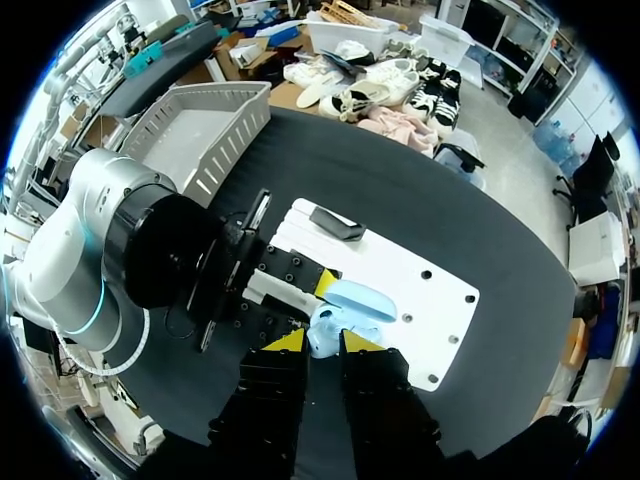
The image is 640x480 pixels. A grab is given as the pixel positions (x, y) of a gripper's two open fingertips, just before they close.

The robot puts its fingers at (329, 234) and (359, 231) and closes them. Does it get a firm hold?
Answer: No

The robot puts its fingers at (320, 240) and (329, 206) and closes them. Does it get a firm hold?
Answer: Yes

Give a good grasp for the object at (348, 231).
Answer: [[328, 243], [343, 216]]

